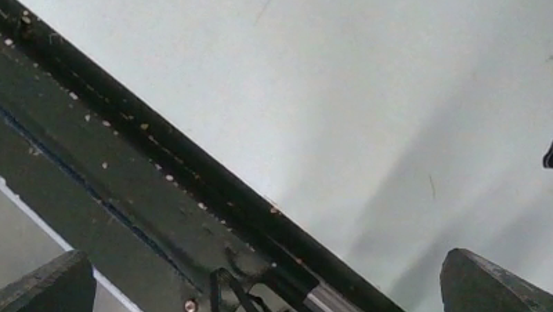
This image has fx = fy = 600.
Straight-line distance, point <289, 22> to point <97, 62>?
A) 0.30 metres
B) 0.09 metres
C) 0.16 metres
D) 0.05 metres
C)
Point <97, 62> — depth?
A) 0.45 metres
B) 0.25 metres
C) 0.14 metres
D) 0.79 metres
A)
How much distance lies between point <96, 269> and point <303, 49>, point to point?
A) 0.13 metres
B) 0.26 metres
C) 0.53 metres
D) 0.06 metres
B)
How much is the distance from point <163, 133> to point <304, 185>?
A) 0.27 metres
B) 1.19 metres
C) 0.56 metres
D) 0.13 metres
D)
